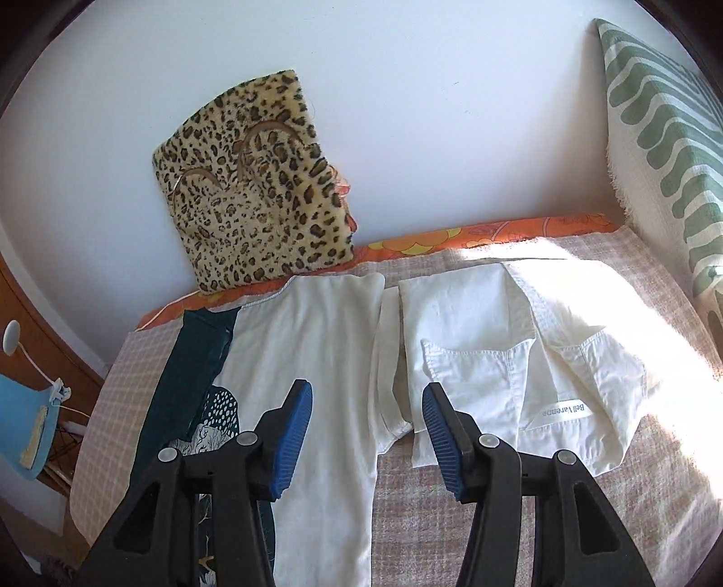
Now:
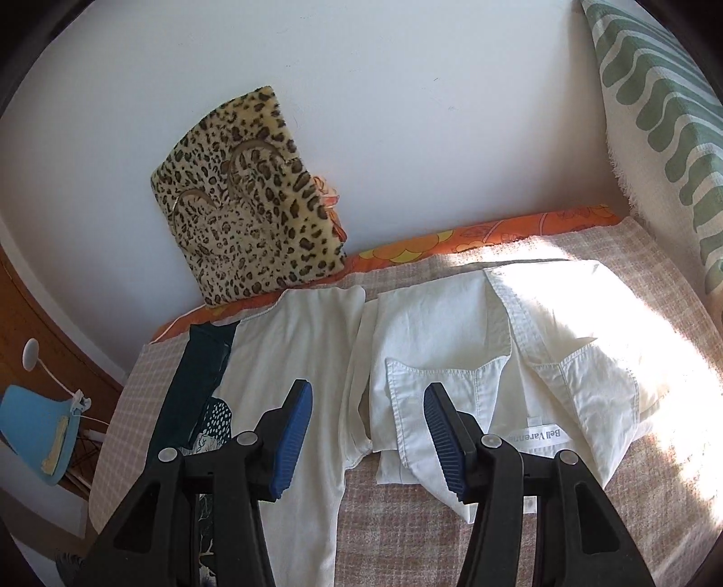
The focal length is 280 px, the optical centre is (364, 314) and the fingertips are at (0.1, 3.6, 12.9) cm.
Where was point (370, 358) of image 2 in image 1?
[401, 341]
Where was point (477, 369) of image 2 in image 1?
[509, 350]
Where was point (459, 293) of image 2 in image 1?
[482, 283]
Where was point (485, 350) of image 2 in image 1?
[510, 335]
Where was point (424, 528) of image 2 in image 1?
[463, 508]
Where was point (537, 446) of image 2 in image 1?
[566, 418]
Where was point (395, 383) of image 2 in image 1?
[432, 363]
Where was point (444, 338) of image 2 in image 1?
[472, 323]
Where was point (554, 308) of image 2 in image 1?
[567, 300]
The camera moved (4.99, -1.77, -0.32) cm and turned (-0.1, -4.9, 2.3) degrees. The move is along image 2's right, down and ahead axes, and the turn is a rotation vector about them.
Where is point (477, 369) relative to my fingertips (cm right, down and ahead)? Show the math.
In image 1: (509, 350)
Lens distortion: too large to triangulate
Depth by eye ≈ 19.7 cm
Right of the camera ≈ 8.6 cm
Down from the camera ≈ 4.1 cm
From the fingertips = (right, down, depth) − fingertips = (8.6, 4.1, 19.7) − (0.1, 3.6, 12.9) = (8.5, 0.5, 6.8) cm
Between the fingers? no
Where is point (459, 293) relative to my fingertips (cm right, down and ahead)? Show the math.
In image 1: (482, 283)
Lens distortion: too large to triangulate
Depth by eye ≈ 26.0 cm
Right of the camera ≈ 9.2 cm
Down from the camera ≈ -2.0 cm
From the fingertips = (right, down, depth) − fingertips = (9.2, -2.0, 26.0) − (0.1, 3.6, 12.9) = (9.1, -5.6, 13.1) cm
Between the fingers? no
